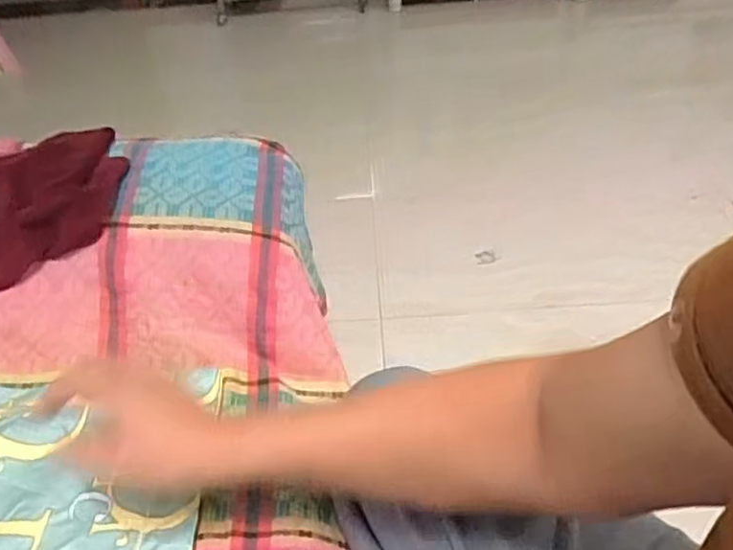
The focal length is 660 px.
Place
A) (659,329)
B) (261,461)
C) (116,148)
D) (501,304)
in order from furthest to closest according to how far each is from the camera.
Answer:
(501,304) → (116,148) → (261,461) → (659,329)

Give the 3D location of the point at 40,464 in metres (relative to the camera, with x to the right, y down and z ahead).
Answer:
(-0.274, 0.159, 0.547)

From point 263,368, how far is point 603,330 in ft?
3.092

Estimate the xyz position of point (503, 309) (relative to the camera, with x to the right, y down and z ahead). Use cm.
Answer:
(28.3, 7.2, 136.1)

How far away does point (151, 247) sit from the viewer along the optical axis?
667mm

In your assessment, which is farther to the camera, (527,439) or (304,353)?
(304,353)

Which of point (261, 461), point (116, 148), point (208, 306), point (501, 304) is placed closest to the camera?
point (261, 461)

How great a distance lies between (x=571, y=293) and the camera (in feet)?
4.572

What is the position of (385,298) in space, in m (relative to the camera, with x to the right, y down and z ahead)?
(0.039, 0.048, 1.345)

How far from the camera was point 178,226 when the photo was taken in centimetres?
67.8

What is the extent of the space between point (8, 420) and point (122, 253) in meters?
0.188

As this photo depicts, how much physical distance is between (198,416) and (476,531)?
0.212m

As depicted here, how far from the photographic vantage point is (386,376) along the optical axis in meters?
0.568

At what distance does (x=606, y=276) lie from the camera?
1.386 metres

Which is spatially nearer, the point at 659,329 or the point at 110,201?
the point at 659,329

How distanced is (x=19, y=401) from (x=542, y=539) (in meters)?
0.475

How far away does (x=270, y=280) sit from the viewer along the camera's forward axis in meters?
0.677

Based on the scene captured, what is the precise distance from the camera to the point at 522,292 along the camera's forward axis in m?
1.375

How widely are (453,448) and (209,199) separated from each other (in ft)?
1.375

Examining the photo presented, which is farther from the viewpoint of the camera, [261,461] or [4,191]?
[4,191]

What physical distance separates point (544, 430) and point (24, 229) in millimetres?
549

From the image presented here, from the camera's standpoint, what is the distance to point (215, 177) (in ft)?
2.349

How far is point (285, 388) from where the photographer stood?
0.648 metres
